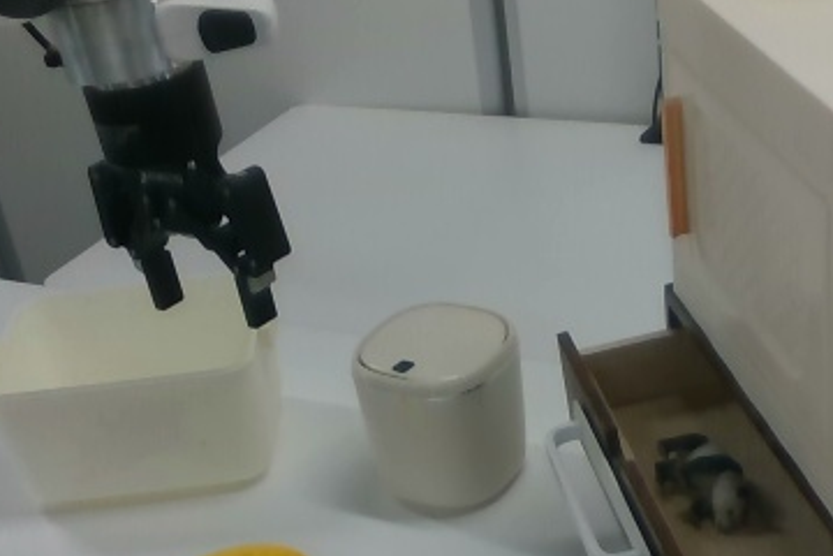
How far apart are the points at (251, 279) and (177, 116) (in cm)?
10.9
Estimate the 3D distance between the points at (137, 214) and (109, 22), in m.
0.141
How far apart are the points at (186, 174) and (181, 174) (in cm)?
0.4
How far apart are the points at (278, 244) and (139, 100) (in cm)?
11.8
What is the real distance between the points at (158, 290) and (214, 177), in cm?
11.9
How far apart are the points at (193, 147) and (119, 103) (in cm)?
5.0
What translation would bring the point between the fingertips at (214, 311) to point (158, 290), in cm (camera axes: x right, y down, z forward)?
-4.0, -1.5, 1.5
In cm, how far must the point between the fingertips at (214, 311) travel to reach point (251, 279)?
6.5
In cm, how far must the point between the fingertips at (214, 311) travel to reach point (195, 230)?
7.6
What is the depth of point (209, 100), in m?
0.860
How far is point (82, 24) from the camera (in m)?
0.802
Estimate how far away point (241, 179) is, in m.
0.846
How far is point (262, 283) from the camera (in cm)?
89.1
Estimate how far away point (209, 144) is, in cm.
86.1
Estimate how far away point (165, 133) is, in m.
0.840
